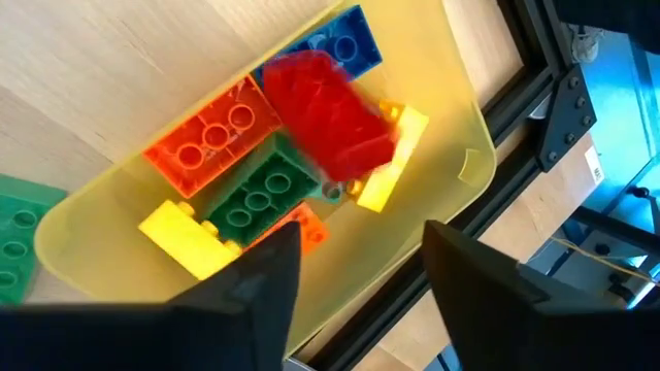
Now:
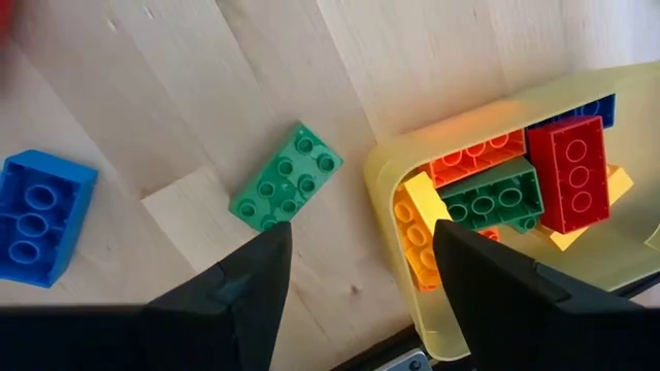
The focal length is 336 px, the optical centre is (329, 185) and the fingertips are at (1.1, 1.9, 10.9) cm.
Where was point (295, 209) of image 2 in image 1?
[16, 279]
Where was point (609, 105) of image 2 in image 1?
[367, 36]
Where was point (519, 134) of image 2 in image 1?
[267, 106]
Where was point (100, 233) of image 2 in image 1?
out of view
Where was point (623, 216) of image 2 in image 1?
[430, 157]
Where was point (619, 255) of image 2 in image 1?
[439, 195]
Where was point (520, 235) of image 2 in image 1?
[338, 209]
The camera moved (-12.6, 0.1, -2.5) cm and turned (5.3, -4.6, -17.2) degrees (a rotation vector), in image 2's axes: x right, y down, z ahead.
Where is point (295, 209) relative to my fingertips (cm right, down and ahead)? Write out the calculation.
Same point in image 1: (16, 279)
Lens distortion: small
Corrected for the turn = (16, 279) rotated by (-5.3, 4.6, 17.2) degrees = (41, 216)
Shift in x = 41 - 295 = -254 px
Pixels from centre = 41 - 329 = -288 px
Depth = (focal length * move right - pixels from centre * move ahead) / shift = (336 * (-12.6) - (-288) * (-2.5)) / (-254) = (-4233.6 - 720) / (-254) = -4953.6 / (-254) = 19.5 cm
Right of the camera = (x - centre x) * depth / focal length = (295 - 329) * 19.5 / 336 = -2.0 cm
Down from the camera = (y - centre y) * depth / focal length = (209 - 185) * 19.5 / 336 = 1.4 cm
From the fingertips = (right, down, depth) - fingertips = (-2.0, 1.4, 19.5) - (1.1, 1.9, 10.9) = (-3.1, -0.5, 8.6) cm
If I closed now, would that point be between the fingertips? no
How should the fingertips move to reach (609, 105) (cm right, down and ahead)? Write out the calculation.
Same point in image 1: (367, 36)
Lens distortion: small
Corrected for the turn = (367, 36) rotated by (-5.3, 4.6, 17.2) degrees = (430, 91)
Shift in x = 430 - 609 = -179 px
Pixels from centre = 430 - 329 = 101 px
Depth = (focal length * move right - pixels from centre * move ahead) / shift = (336 * (-12.6) - 101 * (-2.5)) / (-179) = (-4233.6 - (-252.5)) / (-179) = -3981.1 / (-179) = 22.2 cm
Right of the camera ≈ 18.8 cm
Down from the camera ≈ -5.4 cm
From the fingertips = (right, down, depth) - fingertips = (18.8, -5.4, 22.2) - (1.1, 1.9, 10.9) = (17.7, -7.3, 11.3) cm
If I closed now, would that point be between the fingertips? no
